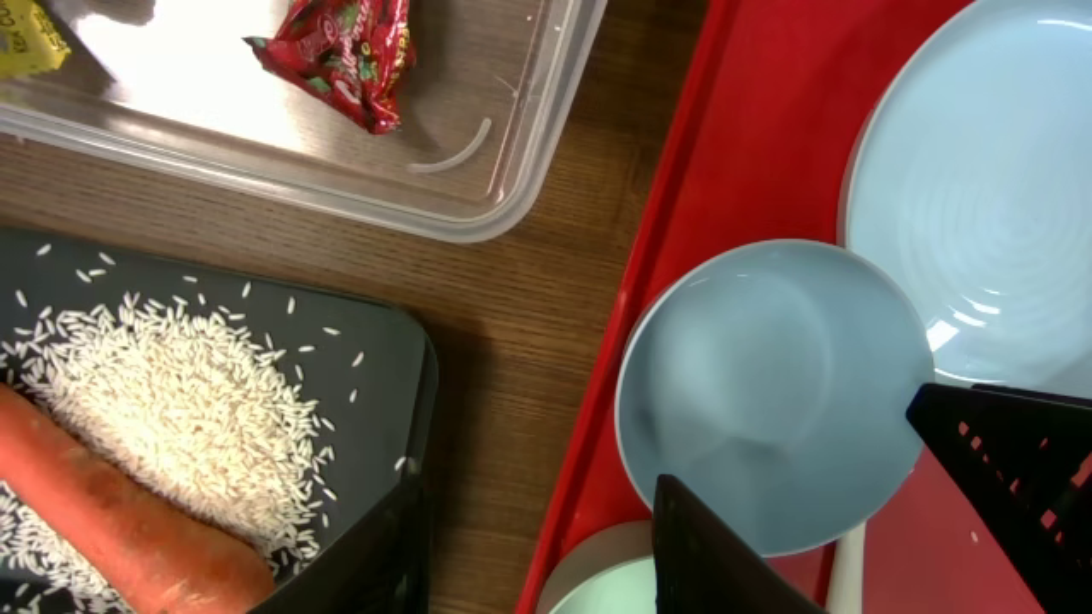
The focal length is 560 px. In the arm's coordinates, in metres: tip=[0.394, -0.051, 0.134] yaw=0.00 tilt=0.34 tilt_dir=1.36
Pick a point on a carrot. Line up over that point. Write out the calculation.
Carrot: at (180, 568)
Going straight down, the gripper lands at: (519, 345)
Gap right in the image ~ -0.130 m
Gap up in the image ~ -0.080 m
Image right, in the arm's axes = (cos(yaw), sin(yaw)) = (cos(0.00), sin(0.00)) = (1.000, 0.000)
Image up, in the arm's axes = (-sin(yaw), cos(yaw)) = (0.000, 1.000)
Move = gap right * image right + gap up * image up = -0.130 * (1.000, 0.000) + (-0.080) * (0.000, 1.000) = (-0.130, -0.080) m
Target = tip + move = (0.394, -0.051) + (-0.130, -0.080) = (0.264, -0.131) m
Length of the move = sqrt((-0.130)**2 + (-0.080)**2) = 0.153 m
Lined up to begin with (within 0.02 m)? 0.153 >= 0.02, so no
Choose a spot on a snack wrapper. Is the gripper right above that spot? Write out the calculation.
Snack wrapper: at (338, 50)
Going straight down, the gripper lands at: (519, 345)
Gap right in the image ~ -0.062 m
Gap up in the image ~ 0.107 m
Image right, in the arm's axes = (cos(yaw), sin(yaw)) = (cos(0.00), sin(0.00)) = (1.000, 0.000)
Image up, in the arm's axes = (-sin(yaw), cos(yaw)) = (0.000, 1.000)
Move = gap right * image right + gap up * image up = -0.062 * (1.000, 0.000) + 0.107 * (0.000, 1.000) = (-0.062, 0.107) m
Target = tip + move = (0.394, -0.051) + (-0.062, 0.107) = (0.332, 0.056) m
Length of the move = sqrt((-0.062)**2 + 0.107**2) = 0.124 m
Lined up (within 0.02 m)? 0.124 >= 0.02, so no
